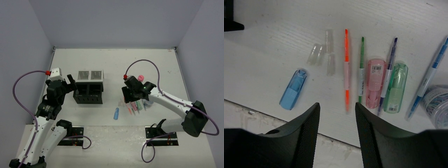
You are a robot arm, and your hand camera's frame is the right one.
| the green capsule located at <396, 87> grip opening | 2.4 centimetres |
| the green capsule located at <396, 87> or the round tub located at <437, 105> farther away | the green capsule |
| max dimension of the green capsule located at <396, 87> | 8.5 centimetres |
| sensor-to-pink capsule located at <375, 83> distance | 21.5 centimetres |
